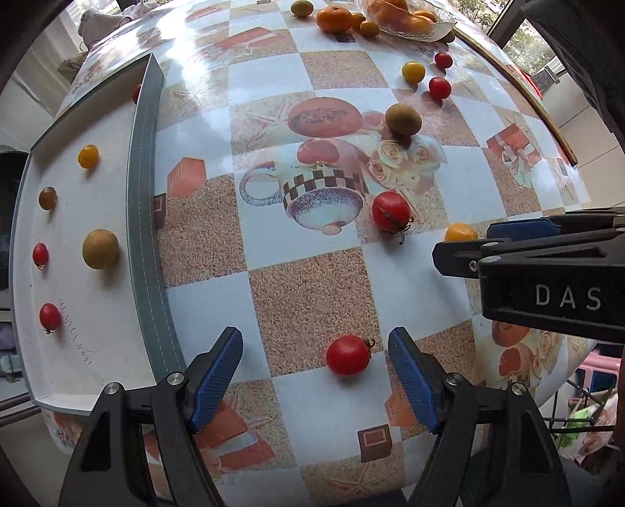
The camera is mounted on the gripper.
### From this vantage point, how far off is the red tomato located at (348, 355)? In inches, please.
4.4

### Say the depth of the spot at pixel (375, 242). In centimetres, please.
13.7

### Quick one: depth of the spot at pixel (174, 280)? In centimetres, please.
12.8

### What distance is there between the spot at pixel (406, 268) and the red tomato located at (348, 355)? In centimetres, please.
6.2

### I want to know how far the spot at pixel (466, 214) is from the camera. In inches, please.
5.6

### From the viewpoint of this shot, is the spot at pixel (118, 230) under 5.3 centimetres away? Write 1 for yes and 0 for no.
0

